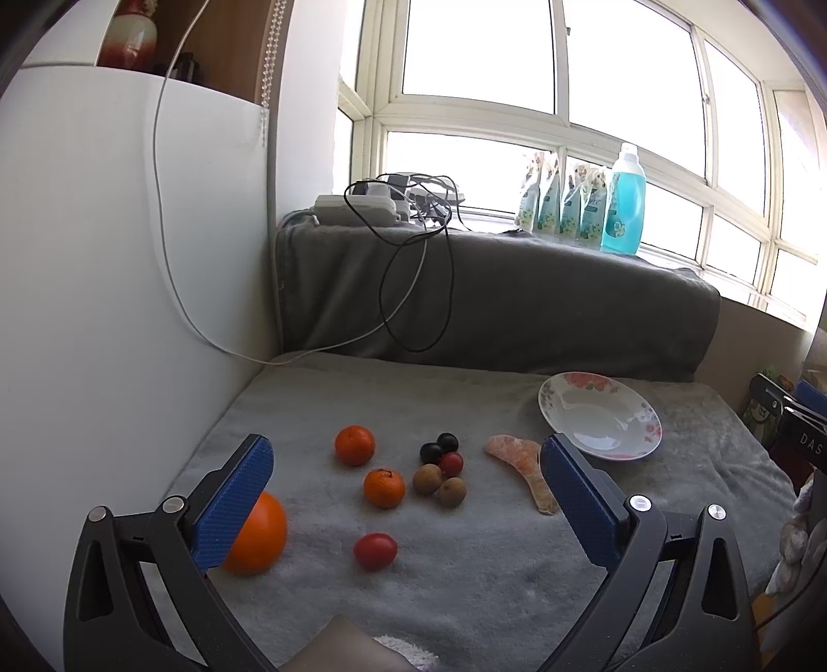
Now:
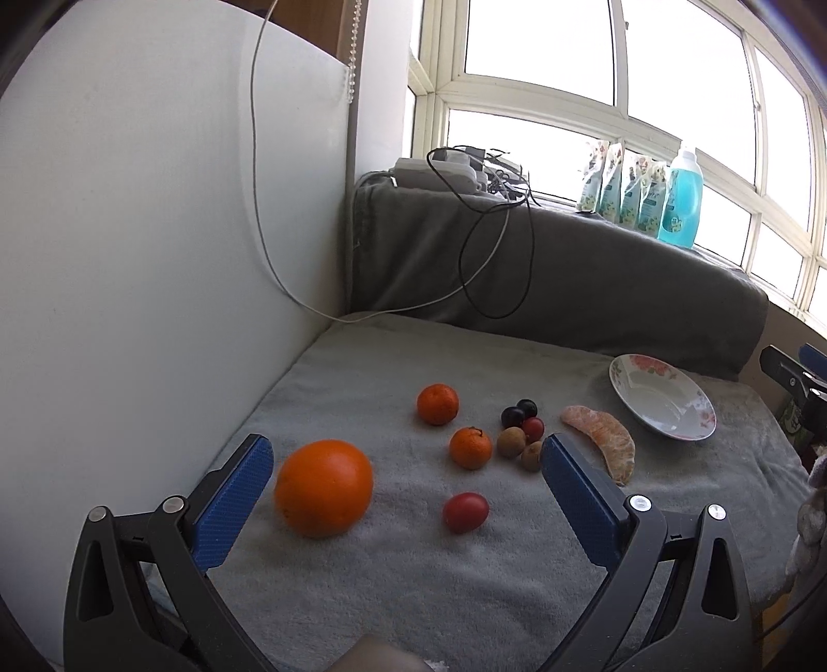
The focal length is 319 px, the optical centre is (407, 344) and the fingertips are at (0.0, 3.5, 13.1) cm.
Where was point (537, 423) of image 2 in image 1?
[456, 457]
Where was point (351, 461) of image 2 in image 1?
[264, 507]
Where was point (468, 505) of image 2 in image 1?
[377, 546]
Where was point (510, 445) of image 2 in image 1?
[425, 483]
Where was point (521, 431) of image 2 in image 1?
[436, 468]
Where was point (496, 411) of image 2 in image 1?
[417, 447]
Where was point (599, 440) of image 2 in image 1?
[524, 470]
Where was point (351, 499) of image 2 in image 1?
[265, 542]
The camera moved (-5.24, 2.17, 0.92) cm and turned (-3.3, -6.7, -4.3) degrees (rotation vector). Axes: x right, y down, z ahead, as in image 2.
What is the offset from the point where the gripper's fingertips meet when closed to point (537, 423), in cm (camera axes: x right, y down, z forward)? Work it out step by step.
Same point in image 1: (456, 457)
Lens distortion: too large to triangulate
Depth ~ 28.3 cm
Right of the camera ~ 12.6 cm
Down from the camera ~ 7.6 cm
From the fingertips = (right, down, depth) - fingertips = (12.6, 7.6, 28.3) - (0.0, 3.5, 13.1) = (12.6, 4.1, 15.2) cm
Between the fingers? no
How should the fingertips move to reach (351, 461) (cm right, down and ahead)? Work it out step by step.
Same point in image 1: (264, 507)
Lens distortion: too large to triangulate
Depth ~ 19.5 cm
Right of the camera ~ -3.6 cm
Down from the camera ~ 7.6 cm
From the fingertips = (right, down, depth) - fingertips = (-3.6, 7.6, 19.5) - (0.0, 3.5, 13.1) = (-3.6, 4.1, 6.4) cm
Between the fingers? no
